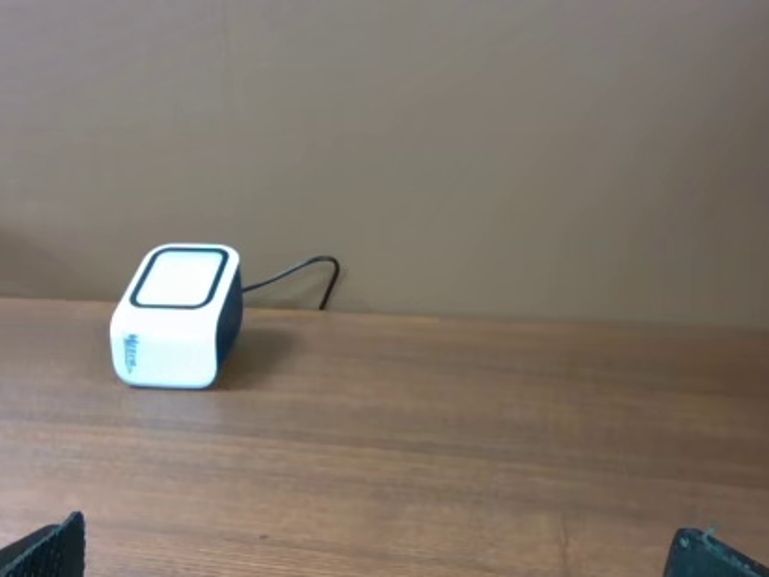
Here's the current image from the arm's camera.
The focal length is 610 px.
gripper aperture needed for the white barcode scanner in mm?
104 millimetres
